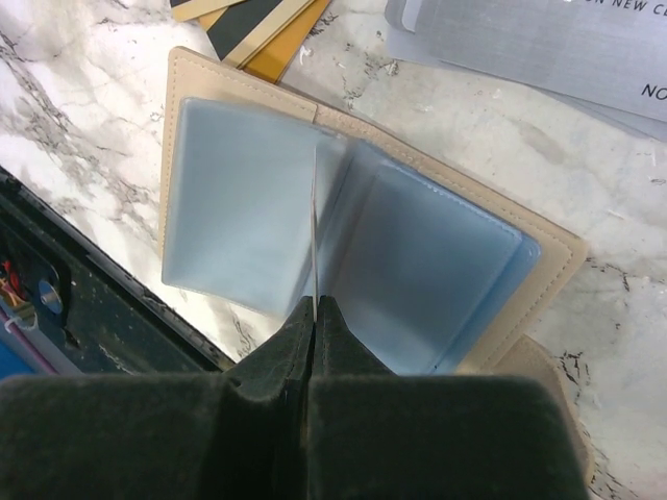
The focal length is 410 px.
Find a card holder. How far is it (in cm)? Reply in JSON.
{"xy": [420, 266], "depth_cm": 14.5}
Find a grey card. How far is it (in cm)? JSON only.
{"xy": [591, 51], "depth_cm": 10.2}
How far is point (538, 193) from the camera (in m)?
0.127
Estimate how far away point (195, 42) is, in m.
0.173
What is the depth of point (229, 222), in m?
0.168
